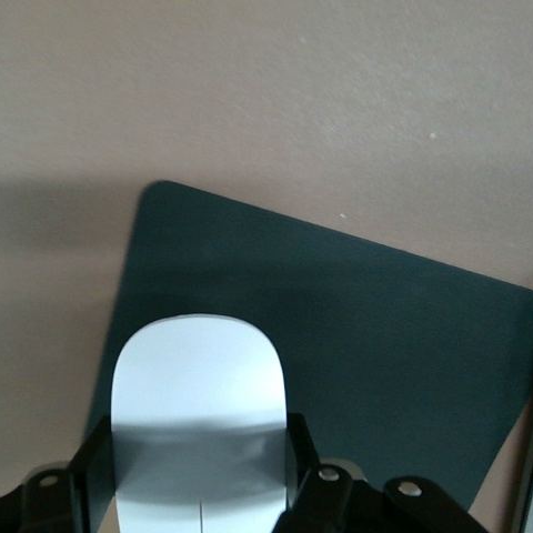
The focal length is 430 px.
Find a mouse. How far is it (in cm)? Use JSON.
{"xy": [198, 393], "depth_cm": 14.3}
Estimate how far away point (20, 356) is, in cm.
20.2
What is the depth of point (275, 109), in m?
0.175
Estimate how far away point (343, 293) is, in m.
0.196
